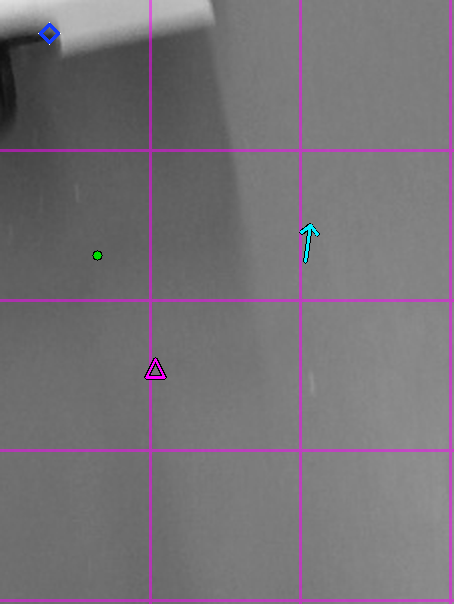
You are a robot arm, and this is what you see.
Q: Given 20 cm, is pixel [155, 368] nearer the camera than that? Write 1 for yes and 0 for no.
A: 0
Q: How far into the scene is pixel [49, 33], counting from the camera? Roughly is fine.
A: About 28 cm
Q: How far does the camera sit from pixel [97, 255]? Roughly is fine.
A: About 42 cm
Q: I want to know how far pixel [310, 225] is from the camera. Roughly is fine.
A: About 41 cm
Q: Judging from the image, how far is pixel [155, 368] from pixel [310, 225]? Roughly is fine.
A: About 11 cm
